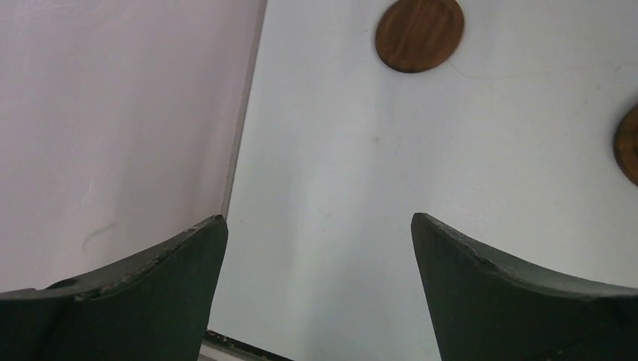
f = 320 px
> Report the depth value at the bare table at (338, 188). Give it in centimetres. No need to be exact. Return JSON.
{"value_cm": 34}
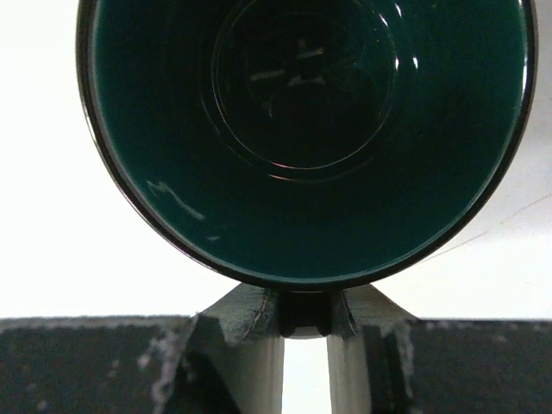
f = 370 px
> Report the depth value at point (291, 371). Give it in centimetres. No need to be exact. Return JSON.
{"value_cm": 23}
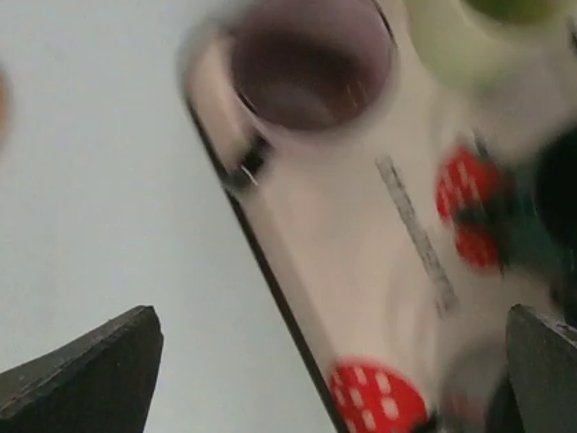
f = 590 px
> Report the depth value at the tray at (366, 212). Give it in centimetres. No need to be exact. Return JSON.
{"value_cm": 39}
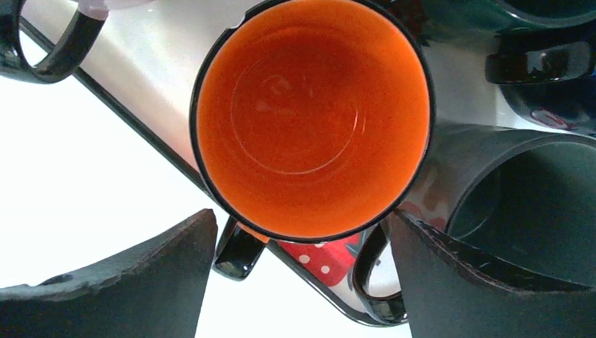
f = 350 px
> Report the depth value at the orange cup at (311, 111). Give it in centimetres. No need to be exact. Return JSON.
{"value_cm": 19}
